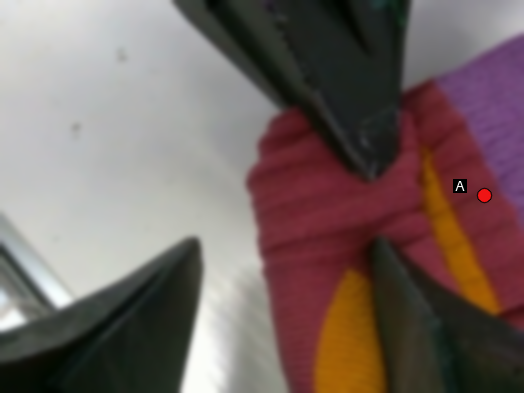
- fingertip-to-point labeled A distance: 6.1 cm
